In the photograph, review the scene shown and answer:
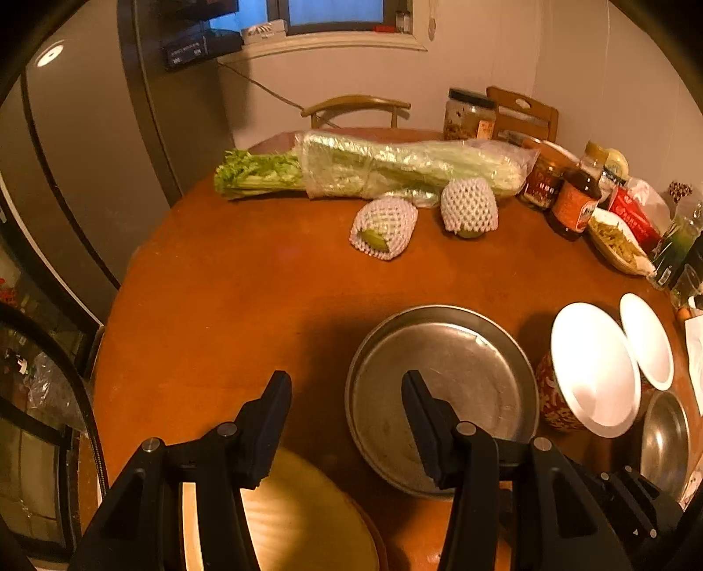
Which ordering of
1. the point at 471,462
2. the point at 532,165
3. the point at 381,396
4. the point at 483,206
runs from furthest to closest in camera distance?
the point at 532,165
the point at 483,206
the point at 381,396
the point at 471,462

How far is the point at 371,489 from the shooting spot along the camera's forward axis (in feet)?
0.459

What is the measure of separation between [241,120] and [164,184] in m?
0.656

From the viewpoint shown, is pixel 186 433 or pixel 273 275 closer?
pixel 186 433

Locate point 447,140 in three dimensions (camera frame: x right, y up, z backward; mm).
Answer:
(185, 314, -414)

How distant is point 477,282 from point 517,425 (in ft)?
0.455

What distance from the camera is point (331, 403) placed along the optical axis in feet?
0.577

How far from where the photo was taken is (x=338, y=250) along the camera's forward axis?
0.869 ft

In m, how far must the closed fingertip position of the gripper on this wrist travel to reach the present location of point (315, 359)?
0.070

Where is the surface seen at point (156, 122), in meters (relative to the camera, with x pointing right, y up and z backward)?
(-0.529, 0.507, -0.463)

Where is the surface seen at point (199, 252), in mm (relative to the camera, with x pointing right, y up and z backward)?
(-171, 62, -272)

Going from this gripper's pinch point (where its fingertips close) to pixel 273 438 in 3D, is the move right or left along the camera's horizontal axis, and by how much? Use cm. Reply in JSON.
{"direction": "left", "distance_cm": 2.6}

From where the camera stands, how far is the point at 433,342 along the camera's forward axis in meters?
0.196

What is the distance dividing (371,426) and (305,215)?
24.0cm

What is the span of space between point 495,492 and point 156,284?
0.328m

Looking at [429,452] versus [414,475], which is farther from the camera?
[414,475]

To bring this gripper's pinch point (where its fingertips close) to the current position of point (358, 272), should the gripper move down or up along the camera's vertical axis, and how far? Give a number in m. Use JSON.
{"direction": "up", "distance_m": 0.067}

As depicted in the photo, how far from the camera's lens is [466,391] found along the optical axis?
17.5cm

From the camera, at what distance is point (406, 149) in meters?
0.256

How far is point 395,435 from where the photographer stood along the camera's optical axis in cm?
16.0

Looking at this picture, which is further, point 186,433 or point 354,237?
point 354,237

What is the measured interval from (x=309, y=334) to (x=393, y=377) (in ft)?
0.239

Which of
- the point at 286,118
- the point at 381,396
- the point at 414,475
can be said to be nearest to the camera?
the point at 414,475

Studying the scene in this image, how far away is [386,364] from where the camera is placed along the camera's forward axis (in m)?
0.186

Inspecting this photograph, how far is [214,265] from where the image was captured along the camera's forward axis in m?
0.259

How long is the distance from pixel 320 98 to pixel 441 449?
1.325 metres

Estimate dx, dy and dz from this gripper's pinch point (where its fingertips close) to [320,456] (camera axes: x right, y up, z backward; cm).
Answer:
(-1.8, -6.2, -2.3)
